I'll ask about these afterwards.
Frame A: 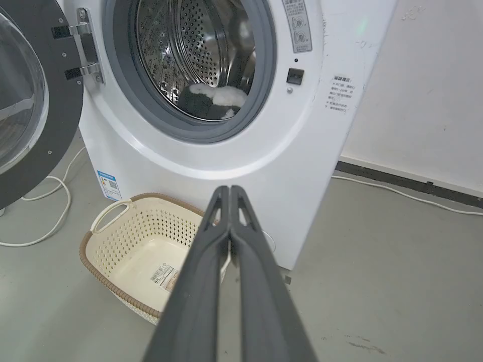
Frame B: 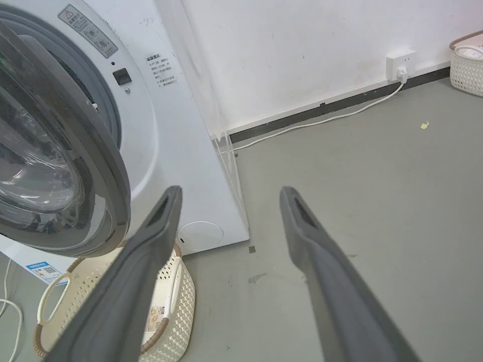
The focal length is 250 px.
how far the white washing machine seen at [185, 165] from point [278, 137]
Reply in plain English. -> 61.5 cm or so.
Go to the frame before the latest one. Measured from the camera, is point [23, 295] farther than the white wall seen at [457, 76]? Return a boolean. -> False
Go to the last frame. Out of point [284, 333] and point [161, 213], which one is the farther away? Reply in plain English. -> Point [284, 333] is more distant.
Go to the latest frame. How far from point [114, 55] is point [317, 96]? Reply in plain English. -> approx 80.6 cm
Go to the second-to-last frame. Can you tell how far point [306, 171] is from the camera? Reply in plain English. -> Point [306, 171] sits about 44.1 cm away.
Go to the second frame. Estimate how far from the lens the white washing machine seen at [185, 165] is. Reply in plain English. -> Depth: 47.0 cm.
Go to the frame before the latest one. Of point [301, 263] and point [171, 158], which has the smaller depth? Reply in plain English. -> Closer: point [171, 158]
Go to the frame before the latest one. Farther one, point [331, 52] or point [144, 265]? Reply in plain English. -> Point [144, 265].
